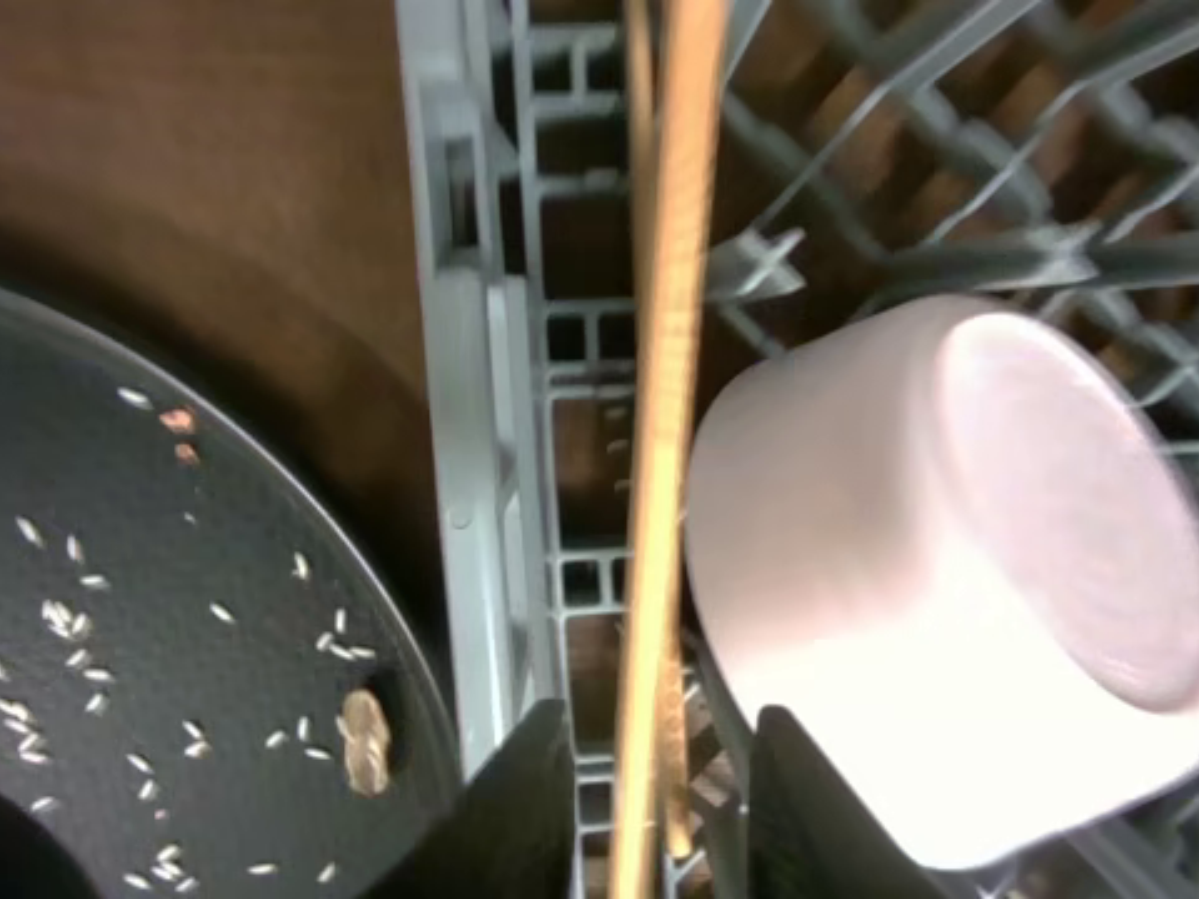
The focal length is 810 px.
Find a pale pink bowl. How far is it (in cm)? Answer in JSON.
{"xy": [950, 570], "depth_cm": 12.7}
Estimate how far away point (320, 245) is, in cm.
22.5
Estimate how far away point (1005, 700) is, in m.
0.129
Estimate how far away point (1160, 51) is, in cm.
19.8
